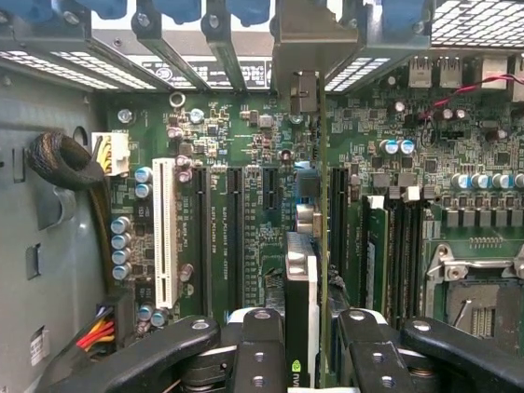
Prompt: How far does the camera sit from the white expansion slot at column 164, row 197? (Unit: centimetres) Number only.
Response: 20.7

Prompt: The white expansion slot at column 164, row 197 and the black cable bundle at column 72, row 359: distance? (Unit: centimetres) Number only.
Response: 8.8

